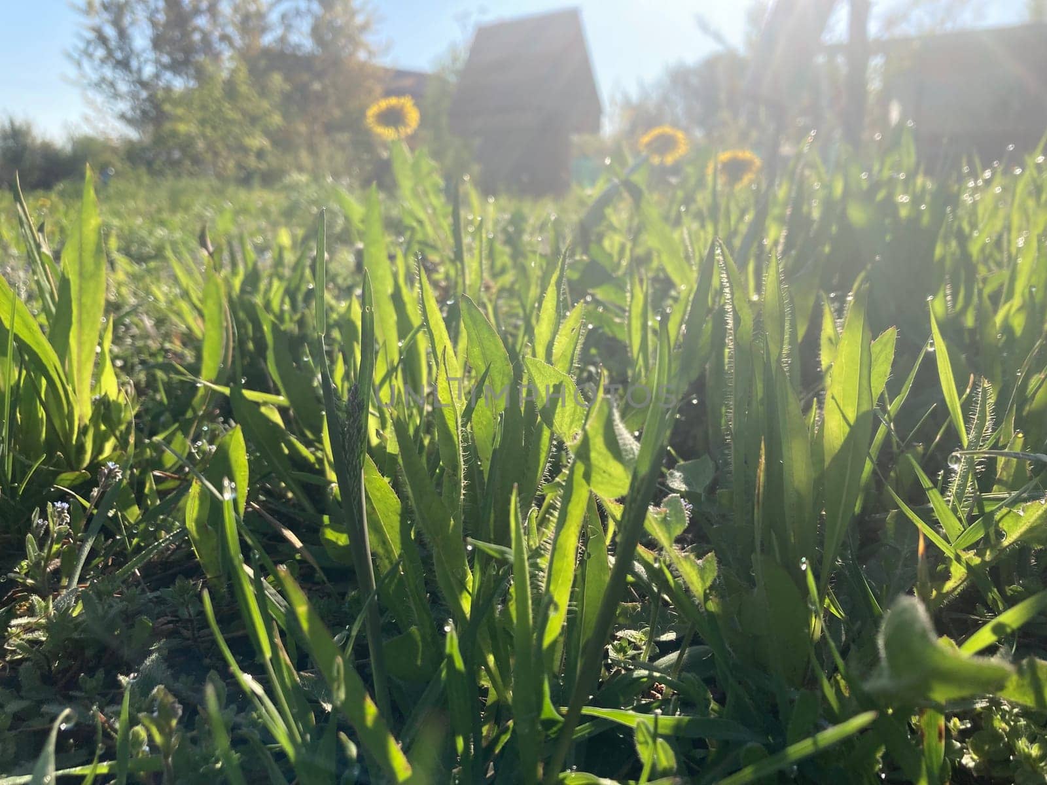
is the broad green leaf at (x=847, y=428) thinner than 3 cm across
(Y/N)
Y
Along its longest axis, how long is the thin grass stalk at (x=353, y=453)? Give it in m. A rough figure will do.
~0.19 m
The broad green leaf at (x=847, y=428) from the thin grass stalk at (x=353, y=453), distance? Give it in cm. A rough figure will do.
~19 cm
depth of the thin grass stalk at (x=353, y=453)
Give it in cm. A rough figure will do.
~32 cm
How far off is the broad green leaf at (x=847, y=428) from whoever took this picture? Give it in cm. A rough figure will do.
~34 cm
